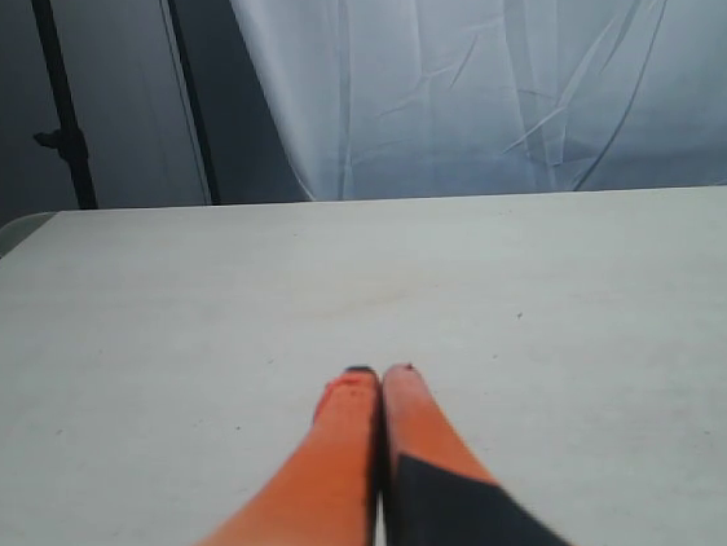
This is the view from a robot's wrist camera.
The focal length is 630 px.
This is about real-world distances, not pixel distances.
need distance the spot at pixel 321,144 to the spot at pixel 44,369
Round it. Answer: 40 centimetres
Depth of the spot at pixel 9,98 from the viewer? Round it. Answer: 100 centimetres
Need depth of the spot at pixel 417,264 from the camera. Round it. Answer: 57 centimetres
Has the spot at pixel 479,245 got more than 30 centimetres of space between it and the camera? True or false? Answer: true
